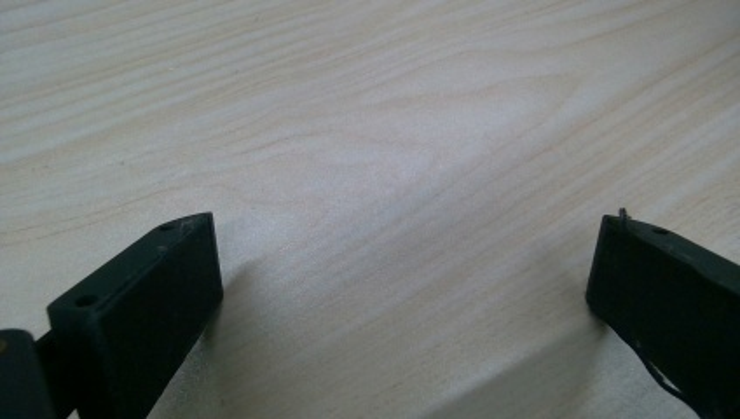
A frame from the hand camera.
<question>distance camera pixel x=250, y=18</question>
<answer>14.4 centimetres</answer>
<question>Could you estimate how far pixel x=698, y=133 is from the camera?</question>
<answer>11.8 centimetres</answer>
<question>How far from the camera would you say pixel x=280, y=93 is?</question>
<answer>12.7 centimetres</answer>
